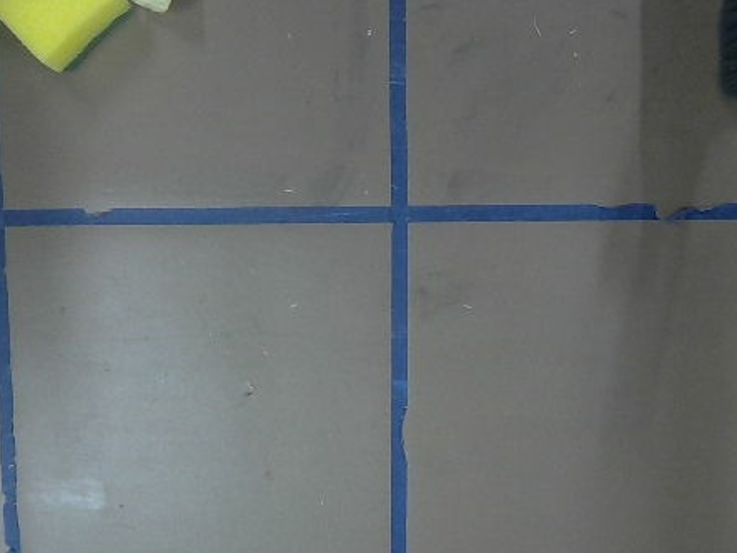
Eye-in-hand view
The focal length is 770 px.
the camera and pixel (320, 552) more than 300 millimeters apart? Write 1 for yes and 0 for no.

1

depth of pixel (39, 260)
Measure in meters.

Its depth is about 0.473 meters.

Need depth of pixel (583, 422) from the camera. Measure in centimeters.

47.1 centimeters from the camera.

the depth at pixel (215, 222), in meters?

Somewhere near 0.468 meters.

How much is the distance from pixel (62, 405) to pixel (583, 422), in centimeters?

32.2 centimeters

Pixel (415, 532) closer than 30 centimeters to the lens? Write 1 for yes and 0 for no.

0

